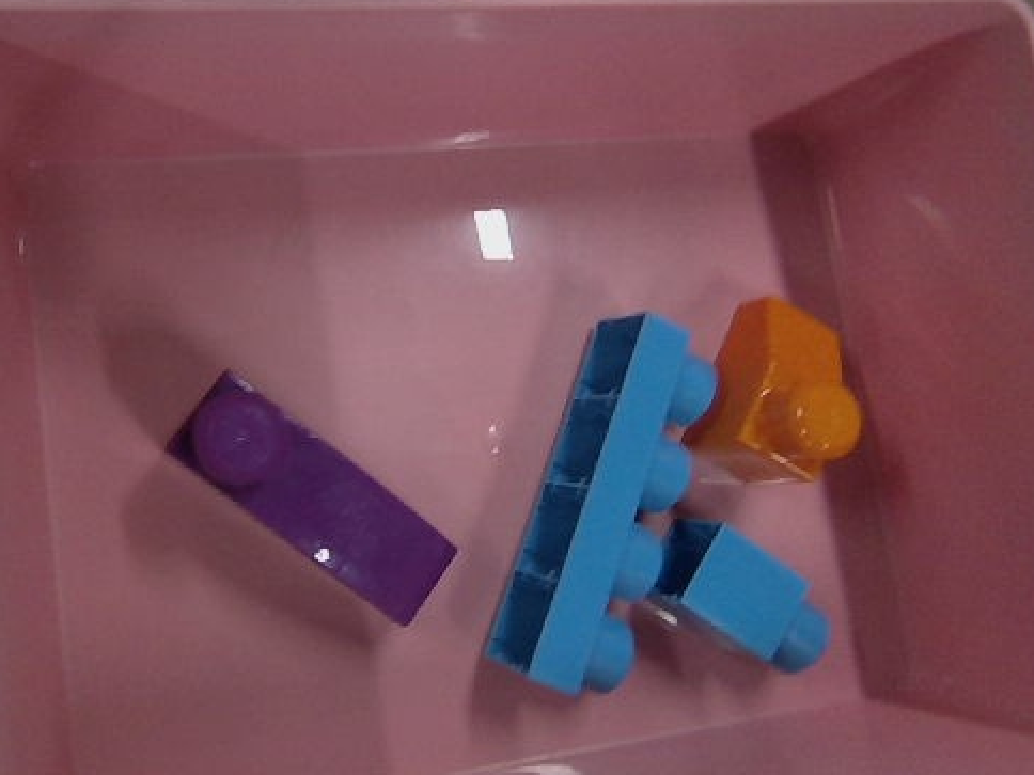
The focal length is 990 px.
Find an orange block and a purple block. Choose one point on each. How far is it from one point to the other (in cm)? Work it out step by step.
Orange block: at (785, 415), depth ≈ 31.9 cm
Purple block: at (238, 438), depth ≈ 27.7 cm
Gap across the image ≈ 17.0 cm
Depth gap = 31.9 − 27.7 = 4.2 cm
Total distance = √(gap across the image² + depth gap²) = √(17.0² + 4.2²) = 17.5 cm
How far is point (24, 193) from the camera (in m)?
0.33
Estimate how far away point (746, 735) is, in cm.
34.4
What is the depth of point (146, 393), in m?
0.33
